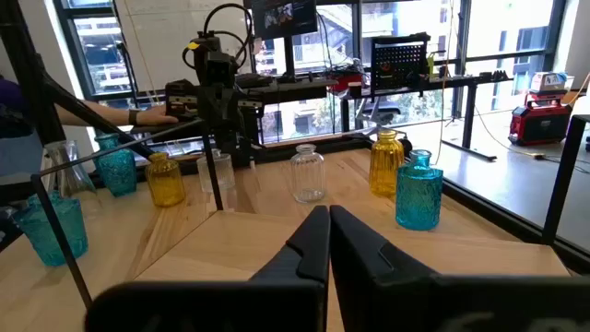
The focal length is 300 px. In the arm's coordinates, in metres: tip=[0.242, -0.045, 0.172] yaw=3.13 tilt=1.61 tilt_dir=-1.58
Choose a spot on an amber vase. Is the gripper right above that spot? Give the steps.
Amber vase: at (388, 148)
Where the gripper would land: below the image
Offset right in the image ≈ 0.134 m
Offset up in the image ≈ 0.416 m
Image right, in the arm's axes = (cos(yaw), sin(yaw)) = (cos(3.13), sin(3.13)) = (-1.000, 0.012)
Image up, in the arm's axes = (-sin(yaw), cos(yaw)) = (-0.012, -1.000)
Move = offset right × image right + offset up × image up = 0.134 × (-1.000, 0.012) + 0.416 × (-0.012, -1.000) = (-0.139, -0.414) m
Goal = tip + move = (0.242, -0.045) + (-0.139, -0.414) = (0.103, -0.459) m
Distance to move = √((-0.139)² + (-0.414)²) = 0.437 m
Lined up (within 0.02 m)? 0.437 ≥ 0.02, so no
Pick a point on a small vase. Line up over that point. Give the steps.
Small vase: at (418, 178)
Where the gripper would land: below the image
Offset right in the image ≈ 0.145 m
Offset up in the image ≈ 0.295 m
Image right, in the arm's axes = (cos(yaw), sin(yaw)) = (cos(3.13), sin(3.13)) = (-1.000, 0.012)
Image up, in the arm's axes = (-sin(yaw), cos(yaw)) = (-0.012, -1.000)
Move = offset right × image right + offset up × image up = 0.145 × (-1.000, 0.012) + 0.295 × (-0.012, -1.000) = (-0.149, -0.293) m
Goal = tip + move = (0.242, -0.045) + (-0.149, -0.293) = (0.093, -0.338) m
Distance to move = √((-0.149)² + (-0.293)²) = 0.329 m
Lined up before moving (within 0.02 m)? 0.329 ≥ 0.02, so no
